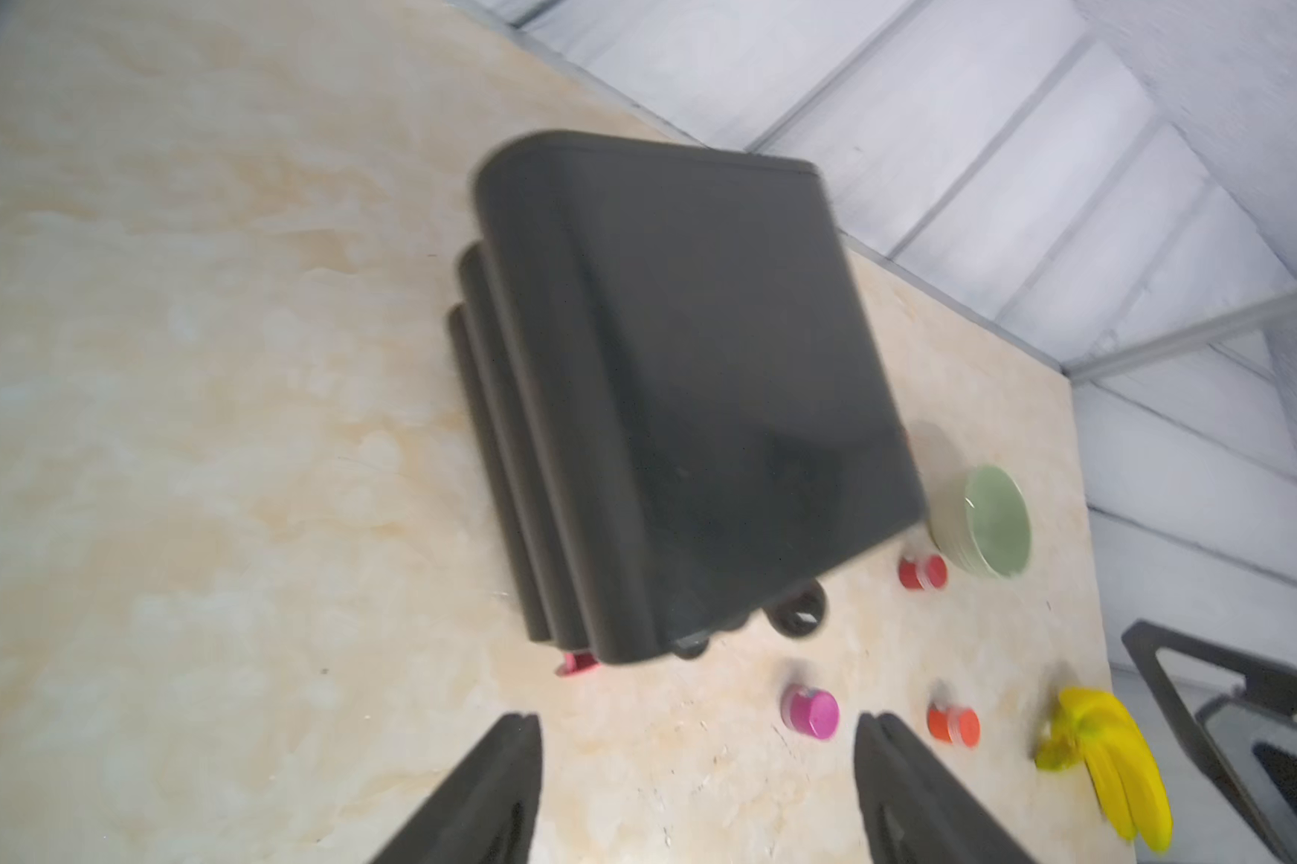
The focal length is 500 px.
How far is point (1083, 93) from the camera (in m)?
0.429
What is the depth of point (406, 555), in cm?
29.4
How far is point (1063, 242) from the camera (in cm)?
57.0
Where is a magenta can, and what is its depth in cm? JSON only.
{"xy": [809, 707], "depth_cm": 38.0}
